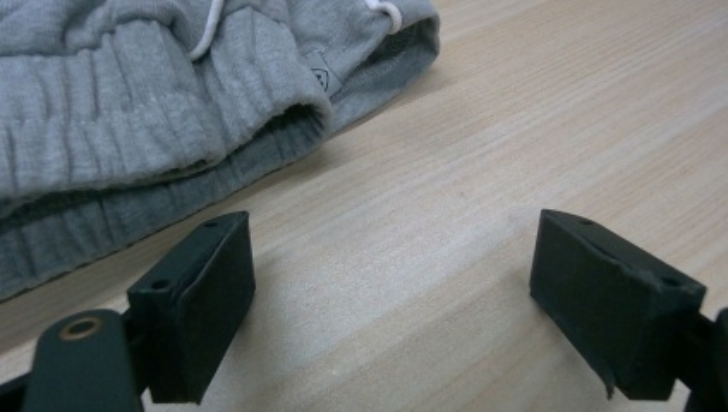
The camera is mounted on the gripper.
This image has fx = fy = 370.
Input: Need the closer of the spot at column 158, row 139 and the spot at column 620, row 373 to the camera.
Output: the spot at column 620, row 373
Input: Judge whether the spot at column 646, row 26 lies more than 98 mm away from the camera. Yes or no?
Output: yes
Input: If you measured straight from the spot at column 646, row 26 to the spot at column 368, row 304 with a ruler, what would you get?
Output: 173 mm
